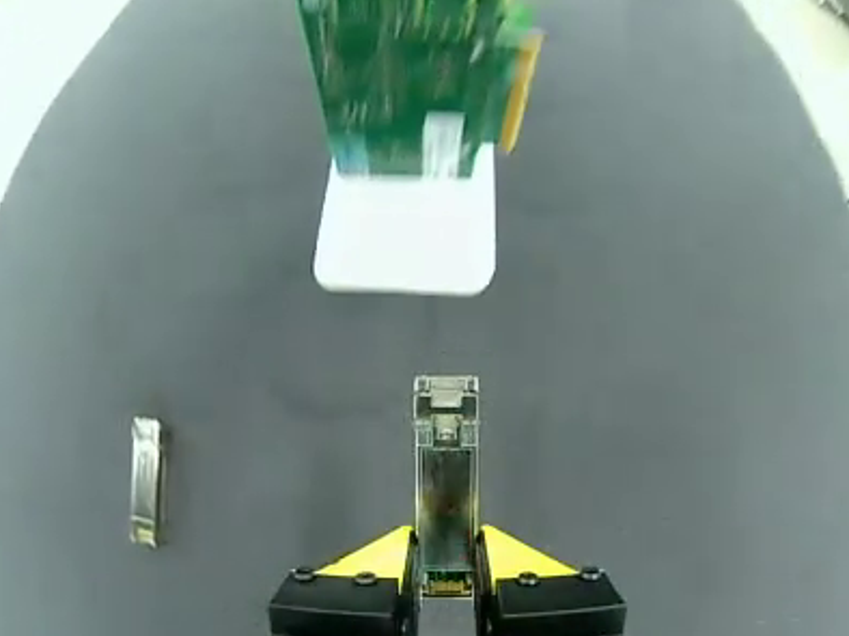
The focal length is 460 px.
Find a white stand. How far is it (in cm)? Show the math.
Location: (395, 233)
Edge pixels: (322, 219), (494, 219)
Size in the image = 494 - 322 = 172 px
Real size ≈ 8.1 cm
Distance from the camera = focal length * real size / size in the image = 460 * 8.1 / 172 = 21.7 cm
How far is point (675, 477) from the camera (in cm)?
18.5
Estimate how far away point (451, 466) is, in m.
0.118
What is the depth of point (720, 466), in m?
0.188
